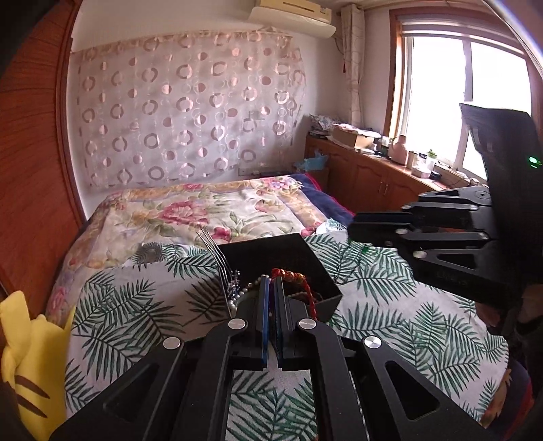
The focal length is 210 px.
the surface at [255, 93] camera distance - 167.9 centimetres
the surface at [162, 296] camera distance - 26.5 centimetres
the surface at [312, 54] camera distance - 158.9 centimetres
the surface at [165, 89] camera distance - 135.1 centimetres
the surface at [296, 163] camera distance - 200.7 centimetres
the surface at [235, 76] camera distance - 151.9 centimetres
